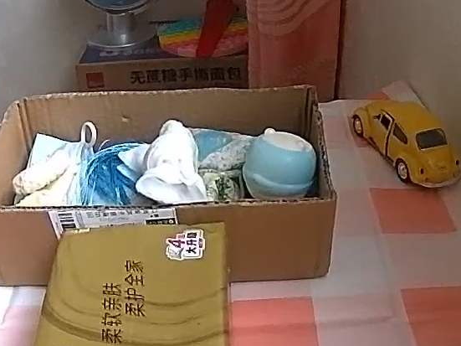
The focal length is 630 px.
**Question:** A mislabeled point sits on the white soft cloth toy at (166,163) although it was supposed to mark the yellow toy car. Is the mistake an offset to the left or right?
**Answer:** Left

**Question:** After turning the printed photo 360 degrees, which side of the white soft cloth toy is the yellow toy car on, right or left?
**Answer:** Right

